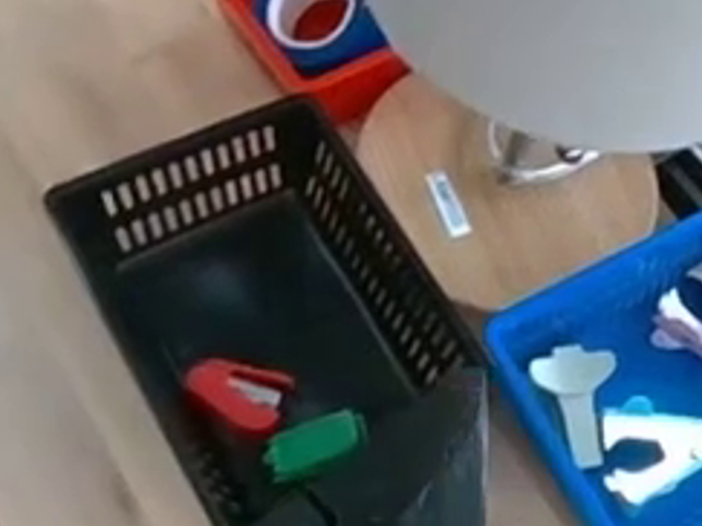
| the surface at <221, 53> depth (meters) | 0.481 |
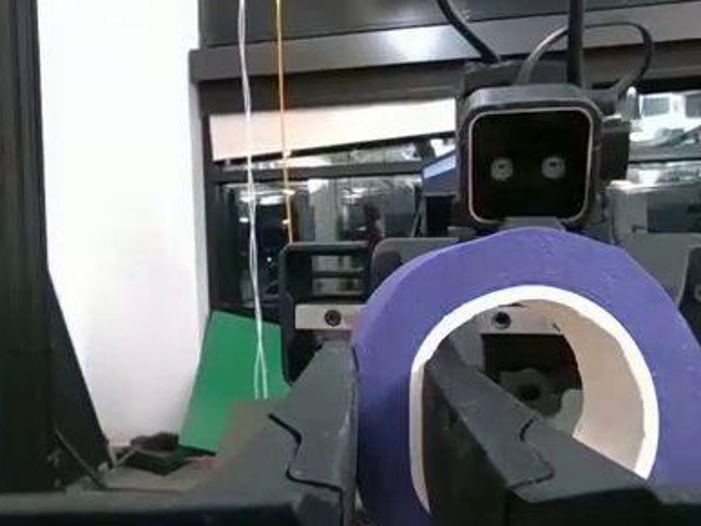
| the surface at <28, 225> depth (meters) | 0.501 |
